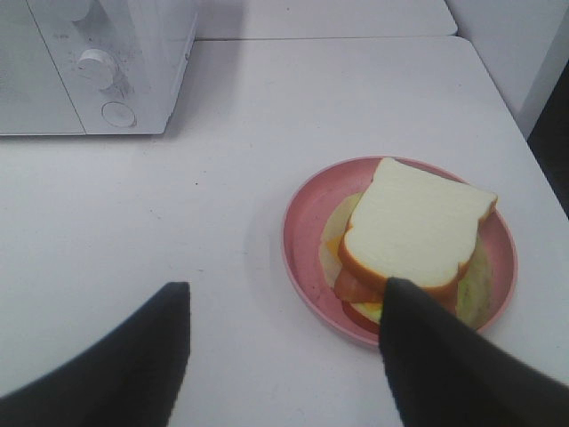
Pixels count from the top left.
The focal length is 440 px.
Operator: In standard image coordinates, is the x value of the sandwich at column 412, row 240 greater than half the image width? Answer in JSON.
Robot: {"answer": "yes"}
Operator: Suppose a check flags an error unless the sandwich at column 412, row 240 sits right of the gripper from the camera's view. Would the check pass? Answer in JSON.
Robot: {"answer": "yes"}
